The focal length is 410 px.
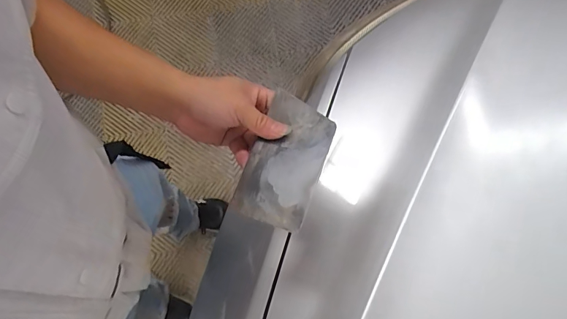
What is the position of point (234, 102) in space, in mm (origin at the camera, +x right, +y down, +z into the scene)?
(-48, -55, 398)

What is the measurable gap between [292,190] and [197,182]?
3.377 feet

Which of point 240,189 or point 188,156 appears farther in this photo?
point 188,156

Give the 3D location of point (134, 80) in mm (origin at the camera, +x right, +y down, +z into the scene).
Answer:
(-140, -75, 389)

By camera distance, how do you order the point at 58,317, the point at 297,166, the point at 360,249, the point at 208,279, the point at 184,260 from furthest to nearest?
the point at 184,260, the point at 208,279, the point at 360,249, the point at 297,166, the point at 58,317

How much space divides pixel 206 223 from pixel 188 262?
13.1cm

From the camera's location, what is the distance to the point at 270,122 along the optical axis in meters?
0.406

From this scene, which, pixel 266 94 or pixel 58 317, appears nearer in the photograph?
pixel 58 317

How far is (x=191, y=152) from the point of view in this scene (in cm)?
137.5

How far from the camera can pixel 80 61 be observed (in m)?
0.383

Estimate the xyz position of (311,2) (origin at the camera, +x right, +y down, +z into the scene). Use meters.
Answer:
(0.097, -0.542, 1.427)

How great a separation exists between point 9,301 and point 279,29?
129.9 centimetres

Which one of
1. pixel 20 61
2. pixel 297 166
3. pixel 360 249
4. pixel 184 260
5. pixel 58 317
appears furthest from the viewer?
pixel 184 260

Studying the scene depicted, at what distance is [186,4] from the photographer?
1450mm

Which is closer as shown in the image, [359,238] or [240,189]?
[240,189]

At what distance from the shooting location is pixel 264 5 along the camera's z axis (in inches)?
56.38

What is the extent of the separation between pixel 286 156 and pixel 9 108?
0.235m

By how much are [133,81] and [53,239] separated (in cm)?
16.5

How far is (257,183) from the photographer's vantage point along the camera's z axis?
15.90 inches

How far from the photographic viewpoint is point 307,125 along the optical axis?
1.345ft

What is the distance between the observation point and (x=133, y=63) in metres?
0.388

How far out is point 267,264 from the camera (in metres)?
0.529

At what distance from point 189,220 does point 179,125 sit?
78.5 centimetres
